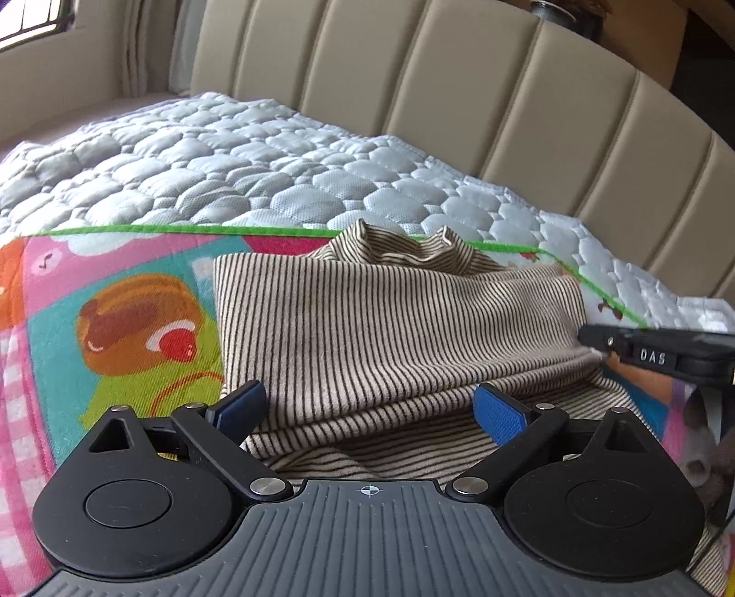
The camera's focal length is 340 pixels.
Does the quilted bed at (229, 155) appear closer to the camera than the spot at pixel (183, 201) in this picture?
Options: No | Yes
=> No
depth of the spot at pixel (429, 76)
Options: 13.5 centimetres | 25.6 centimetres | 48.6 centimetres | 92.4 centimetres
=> 48.6 centimetres
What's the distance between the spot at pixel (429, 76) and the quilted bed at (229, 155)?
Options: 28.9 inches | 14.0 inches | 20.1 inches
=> 14.0 inches
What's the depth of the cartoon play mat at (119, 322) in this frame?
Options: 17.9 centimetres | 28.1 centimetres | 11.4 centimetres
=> 17.9 centimetres
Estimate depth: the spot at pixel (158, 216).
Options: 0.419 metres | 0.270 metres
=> 0.270 metres
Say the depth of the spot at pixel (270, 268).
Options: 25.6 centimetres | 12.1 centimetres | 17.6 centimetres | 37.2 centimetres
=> 17.6 centimetres
